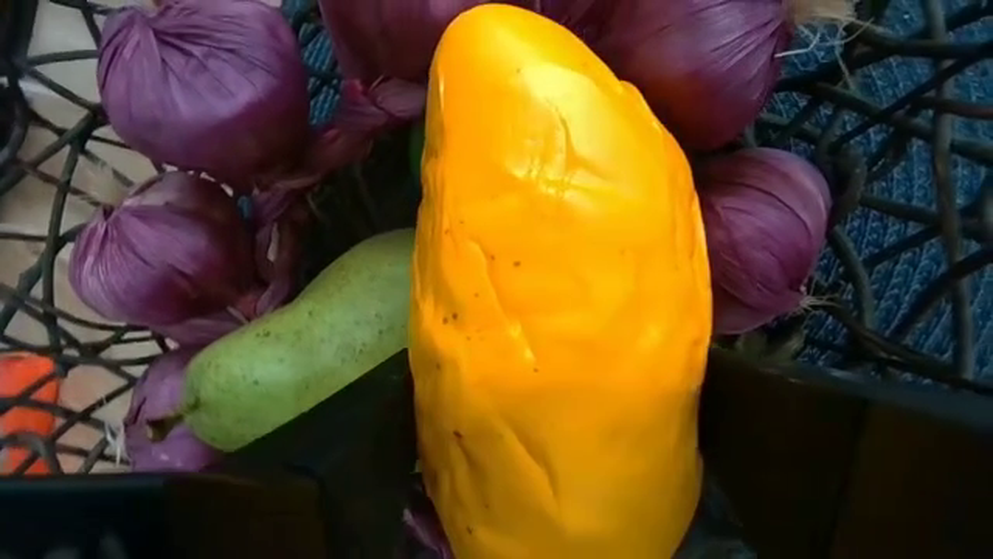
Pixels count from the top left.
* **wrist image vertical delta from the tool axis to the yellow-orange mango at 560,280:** Up: 2.9 cm.
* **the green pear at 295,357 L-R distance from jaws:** Left: 5.9 cm.
